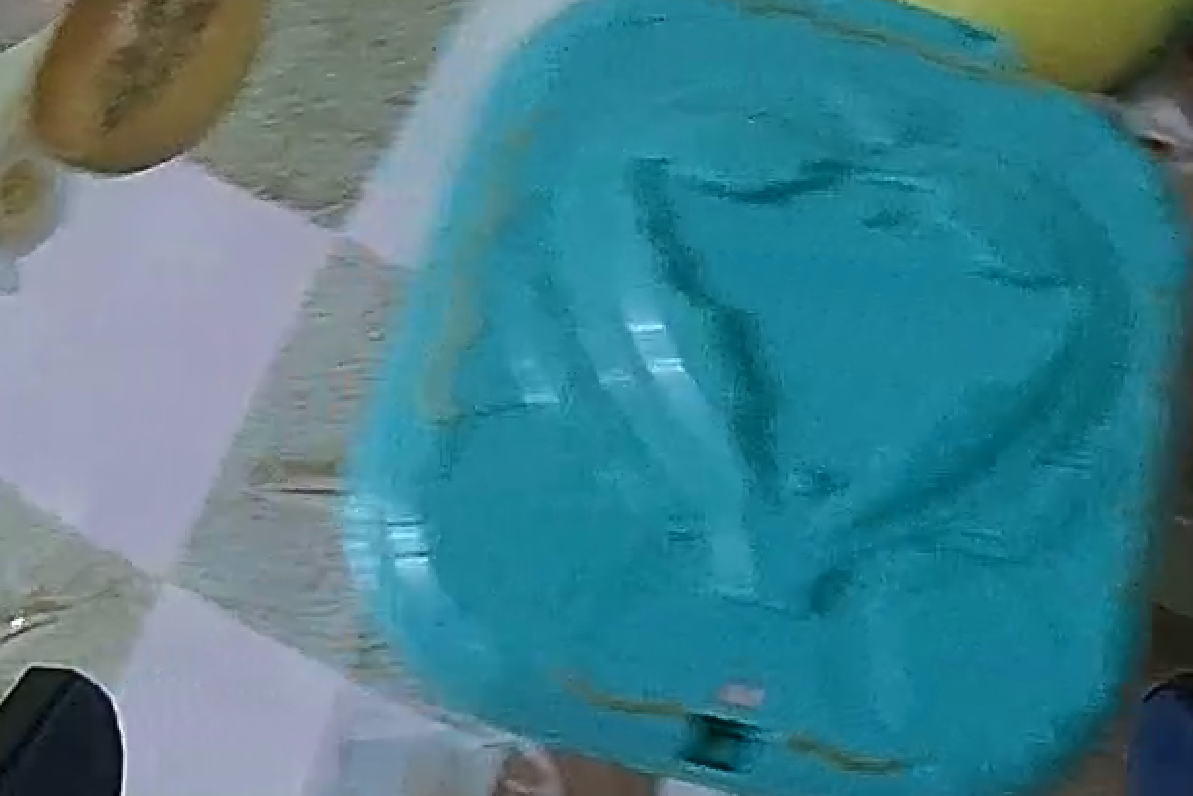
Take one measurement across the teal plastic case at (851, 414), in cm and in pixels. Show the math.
Actual size ≈ 7.8 cm
Edge pixels: (417, 276), (1159, 513)
Size in pixels = √((1159 - 417)² + (513 - 276)²) = 779 px
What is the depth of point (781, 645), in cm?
10.5
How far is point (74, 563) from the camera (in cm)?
18.7
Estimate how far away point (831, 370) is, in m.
0.109
